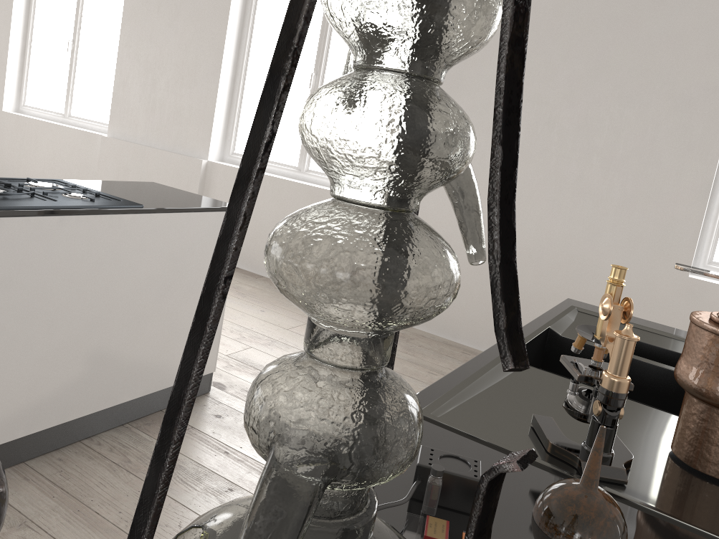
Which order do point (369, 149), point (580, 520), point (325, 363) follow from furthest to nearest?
point (580, 520)
point (325, 363)
point (369, 149)

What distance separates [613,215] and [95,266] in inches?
118

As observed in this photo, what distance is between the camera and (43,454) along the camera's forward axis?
7.52 feet

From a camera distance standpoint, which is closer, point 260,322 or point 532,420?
point 532,420

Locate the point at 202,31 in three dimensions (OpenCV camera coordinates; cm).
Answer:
(-137, -207, 539)

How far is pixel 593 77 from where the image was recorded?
384 cm

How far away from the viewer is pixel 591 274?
3981mm

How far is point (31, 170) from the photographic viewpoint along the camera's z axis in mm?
6759

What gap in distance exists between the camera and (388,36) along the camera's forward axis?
29 centimetres

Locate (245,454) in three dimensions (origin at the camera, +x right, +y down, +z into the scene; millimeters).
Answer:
(-446, 719, 2543)

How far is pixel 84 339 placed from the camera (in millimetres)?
2294

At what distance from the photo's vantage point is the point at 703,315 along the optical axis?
3.43ft

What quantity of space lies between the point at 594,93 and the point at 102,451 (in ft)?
10.9

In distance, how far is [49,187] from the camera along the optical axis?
239 centimetres

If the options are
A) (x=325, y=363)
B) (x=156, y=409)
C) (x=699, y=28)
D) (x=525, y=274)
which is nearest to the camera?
(x=325, y=363)

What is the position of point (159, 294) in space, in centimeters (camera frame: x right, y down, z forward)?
(-80, 10, 255)

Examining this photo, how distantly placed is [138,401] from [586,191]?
2854 millimetres

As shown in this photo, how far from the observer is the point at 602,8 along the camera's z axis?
3773 mm

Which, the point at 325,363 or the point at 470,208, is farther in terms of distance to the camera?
the point at 470,208

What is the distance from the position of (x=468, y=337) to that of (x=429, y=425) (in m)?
3.50

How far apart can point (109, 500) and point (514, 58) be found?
2.20 m

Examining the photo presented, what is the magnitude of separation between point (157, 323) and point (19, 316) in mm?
605

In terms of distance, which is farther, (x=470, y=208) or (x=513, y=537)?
(x=513, y=537)
